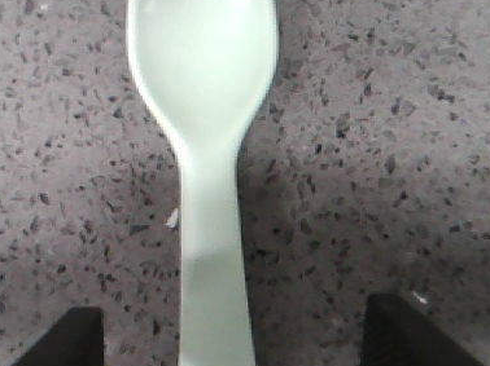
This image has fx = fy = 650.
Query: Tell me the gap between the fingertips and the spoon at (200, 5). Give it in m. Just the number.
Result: 0.074
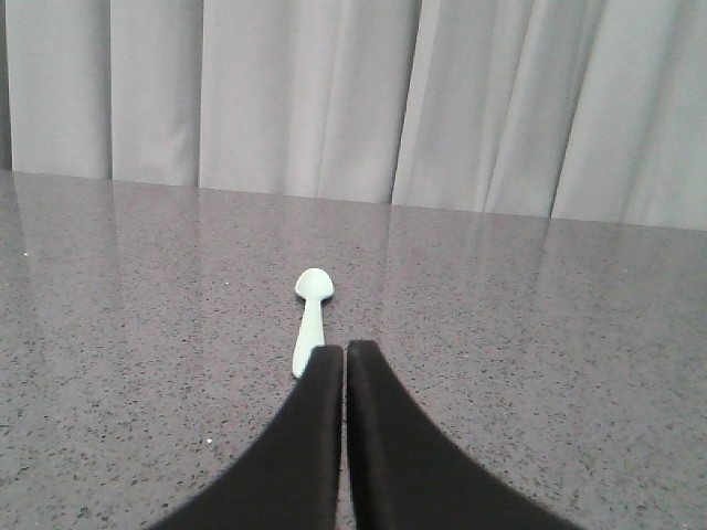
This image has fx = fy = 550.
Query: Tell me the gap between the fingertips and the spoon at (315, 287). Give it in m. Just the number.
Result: 0.336
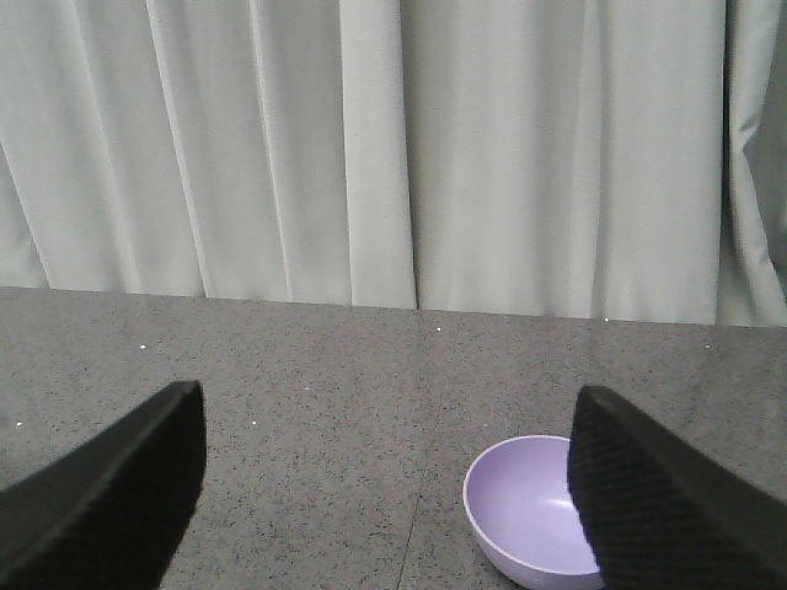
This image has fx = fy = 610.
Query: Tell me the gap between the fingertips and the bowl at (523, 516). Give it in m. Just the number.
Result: 0.425
